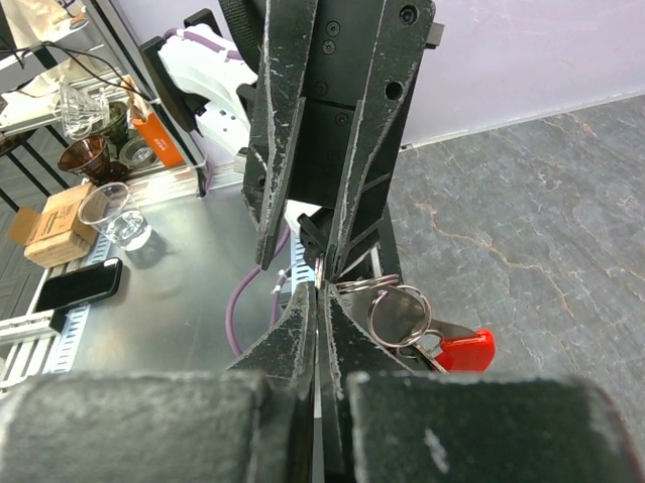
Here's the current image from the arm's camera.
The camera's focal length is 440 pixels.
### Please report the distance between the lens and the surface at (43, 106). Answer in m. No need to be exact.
1.10 metres

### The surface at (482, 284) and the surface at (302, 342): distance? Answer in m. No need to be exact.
0.50 metres

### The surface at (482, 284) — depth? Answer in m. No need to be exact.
0.55 metres

